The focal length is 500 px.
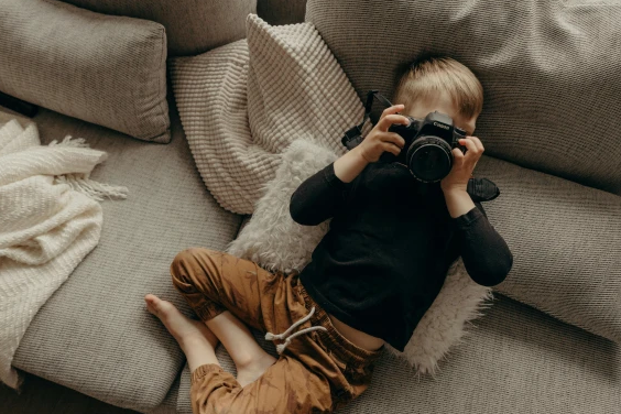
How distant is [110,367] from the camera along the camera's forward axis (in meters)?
1.01

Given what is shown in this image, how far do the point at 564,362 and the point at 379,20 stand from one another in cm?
80

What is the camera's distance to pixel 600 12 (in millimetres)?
972

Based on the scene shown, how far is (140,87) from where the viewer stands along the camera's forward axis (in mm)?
1160

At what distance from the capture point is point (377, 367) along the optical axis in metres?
1.05

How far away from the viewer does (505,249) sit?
955 millimetres

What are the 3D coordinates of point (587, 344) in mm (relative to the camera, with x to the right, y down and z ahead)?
(587, 291, 1073)

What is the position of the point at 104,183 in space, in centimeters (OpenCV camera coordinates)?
(-51, -6, 123)

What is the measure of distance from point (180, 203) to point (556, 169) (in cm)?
85

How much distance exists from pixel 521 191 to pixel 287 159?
49 cm

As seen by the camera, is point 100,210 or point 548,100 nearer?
point 548,100

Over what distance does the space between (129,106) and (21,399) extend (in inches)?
33.1

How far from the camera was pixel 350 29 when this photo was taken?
1.07 metres

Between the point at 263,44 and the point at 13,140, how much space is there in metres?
0.65

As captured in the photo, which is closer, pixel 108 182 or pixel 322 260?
pixel 322 260

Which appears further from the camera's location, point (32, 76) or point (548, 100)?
point (32, 76)

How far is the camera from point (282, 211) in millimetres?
1069

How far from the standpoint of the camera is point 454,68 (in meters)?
0.98

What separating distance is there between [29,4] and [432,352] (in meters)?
1.20

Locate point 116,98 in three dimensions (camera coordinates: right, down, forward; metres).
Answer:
(-0.45, -0.25, 1.17)

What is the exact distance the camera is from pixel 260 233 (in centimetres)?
108
